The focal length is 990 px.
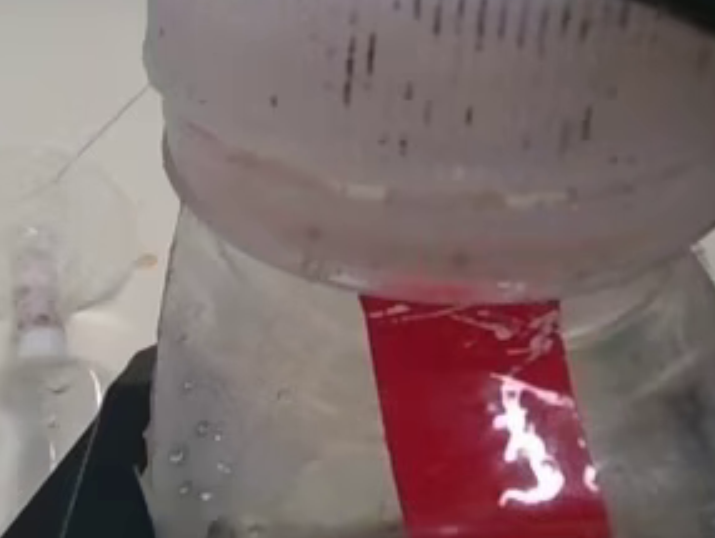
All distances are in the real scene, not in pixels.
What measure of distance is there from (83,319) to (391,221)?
1.000 ft

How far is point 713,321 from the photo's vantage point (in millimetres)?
66

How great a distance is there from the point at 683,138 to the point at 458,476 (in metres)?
0.023

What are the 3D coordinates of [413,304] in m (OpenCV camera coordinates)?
(0.003, 0.002, 0.060)

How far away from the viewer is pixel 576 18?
53mm

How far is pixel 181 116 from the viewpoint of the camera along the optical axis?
0.197 ft

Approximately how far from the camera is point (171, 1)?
2.30 inches

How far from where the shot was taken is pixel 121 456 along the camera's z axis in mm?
70

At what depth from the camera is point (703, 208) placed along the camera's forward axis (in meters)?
0.060

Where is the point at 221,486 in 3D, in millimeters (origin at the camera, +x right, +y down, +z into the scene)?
(-8, 13, 60)

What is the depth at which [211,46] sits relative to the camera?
0.057 m

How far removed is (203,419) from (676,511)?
29mm

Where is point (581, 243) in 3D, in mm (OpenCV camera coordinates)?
(13, -1, 57)

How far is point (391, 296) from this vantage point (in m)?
0.060

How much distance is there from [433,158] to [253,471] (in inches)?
0.86

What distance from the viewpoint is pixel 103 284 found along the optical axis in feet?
1.181

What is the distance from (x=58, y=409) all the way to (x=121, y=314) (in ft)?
0.158
